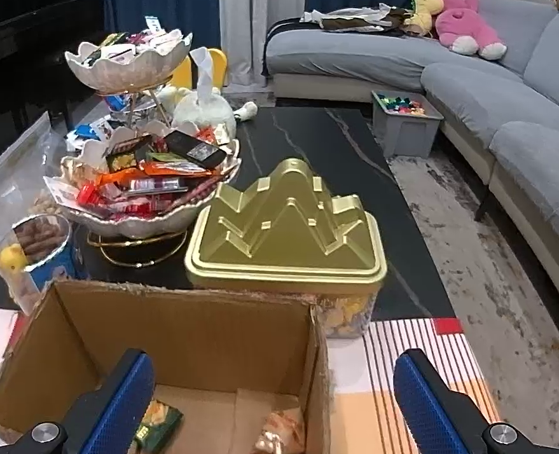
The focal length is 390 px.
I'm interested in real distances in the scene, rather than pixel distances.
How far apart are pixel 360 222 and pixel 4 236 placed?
468 mm

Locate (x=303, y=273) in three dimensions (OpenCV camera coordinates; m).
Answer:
(0.023, 0.045, 0.378)

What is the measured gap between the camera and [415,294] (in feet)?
1.622

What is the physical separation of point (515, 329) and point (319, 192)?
866 millimetres

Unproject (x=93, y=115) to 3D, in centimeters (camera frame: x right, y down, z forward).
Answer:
(-109.3, -66.9, 206.4)

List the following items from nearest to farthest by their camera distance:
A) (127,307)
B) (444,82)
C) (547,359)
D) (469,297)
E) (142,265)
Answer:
1. (127,307)
2. (142,265)
3. (547,359)
4. (469,297)
5. (444,82)

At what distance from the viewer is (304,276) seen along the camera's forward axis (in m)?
0.378

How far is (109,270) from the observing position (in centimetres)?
51.7

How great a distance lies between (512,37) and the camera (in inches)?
66.67

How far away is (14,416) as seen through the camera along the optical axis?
21.7cm

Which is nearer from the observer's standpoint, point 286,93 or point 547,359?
point 547,359

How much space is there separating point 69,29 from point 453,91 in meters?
1.971

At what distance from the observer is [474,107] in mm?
1226

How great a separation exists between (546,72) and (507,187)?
0.896 m

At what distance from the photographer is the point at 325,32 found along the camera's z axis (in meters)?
1.803

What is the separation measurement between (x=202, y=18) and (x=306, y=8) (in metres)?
0.660

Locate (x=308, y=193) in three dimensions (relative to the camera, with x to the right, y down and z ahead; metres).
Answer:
(0.027, -0.031, 0.366)

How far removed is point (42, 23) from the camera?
1.466m

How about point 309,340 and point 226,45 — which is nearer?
point 309,340

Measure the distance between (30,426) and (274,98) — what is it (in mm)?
1802

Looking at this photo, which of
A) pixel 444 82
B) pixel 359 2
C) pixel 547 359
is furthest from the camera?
pixel 359 2

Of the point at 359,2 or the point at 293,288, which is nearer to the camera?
the point at 293,288

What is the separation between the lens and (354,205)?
0.390 meters
